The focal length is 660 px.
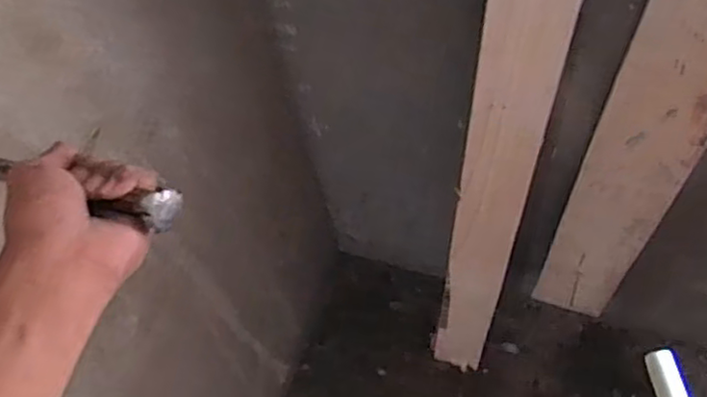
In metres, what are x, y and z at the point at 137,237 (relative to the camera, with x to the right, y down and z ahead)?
(-0.122, 0.022, 0.403)

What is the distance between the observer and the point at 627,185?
3.083 ft

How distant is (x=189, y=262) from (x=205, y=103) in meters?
0.20

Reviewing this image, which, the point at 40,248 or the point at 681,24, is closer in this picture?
the point at 40,248

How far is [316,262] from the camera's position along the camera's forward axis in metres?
1.39

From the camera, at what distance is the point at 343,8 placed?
1125 mm

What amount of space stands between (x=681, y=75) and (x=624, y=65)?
0.07m

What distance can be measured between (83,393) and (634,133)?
70.8cm

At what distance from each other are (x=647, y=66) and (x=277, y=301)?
2.580 feet

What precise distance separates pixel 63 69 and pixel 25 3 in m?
0.07

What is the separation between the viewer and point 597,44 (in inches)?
28.67

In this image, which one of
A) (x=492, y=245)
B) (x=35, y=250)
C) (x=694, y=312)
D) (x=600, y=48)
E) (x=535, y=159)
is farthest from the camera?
(x=694, y=312)

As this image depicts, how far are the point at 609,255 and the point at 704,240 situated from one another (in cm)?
33.3

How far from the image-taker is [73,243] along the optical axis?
373 mm

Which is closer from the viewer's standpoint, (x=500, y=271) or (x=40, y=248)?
(x=40, y=248)

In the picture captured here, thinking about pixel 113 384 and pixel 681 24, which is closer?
pixel 681 24

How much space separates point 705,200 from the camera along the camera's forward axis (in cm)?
126.9

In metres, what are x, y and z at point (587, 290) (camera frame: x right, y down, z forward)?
(0.442, 0.176, 1.209)

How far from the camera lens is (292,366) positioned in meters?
1.47

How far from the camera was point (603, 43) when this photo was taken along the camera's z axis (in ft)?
2.38

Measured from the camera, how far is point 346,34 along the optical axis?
1.16 m

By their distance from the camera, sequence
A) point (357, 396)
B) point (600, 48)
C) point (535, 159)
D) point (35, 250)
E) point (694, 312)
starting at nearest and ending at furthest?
point (35, 250)
point (600, 48)
point (535, 159)
point (694, 312)
point (357, 396)

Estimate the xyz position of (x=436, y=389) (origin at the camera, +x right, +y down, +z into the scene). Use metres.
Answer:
(0.194, 0.439, 1.529)
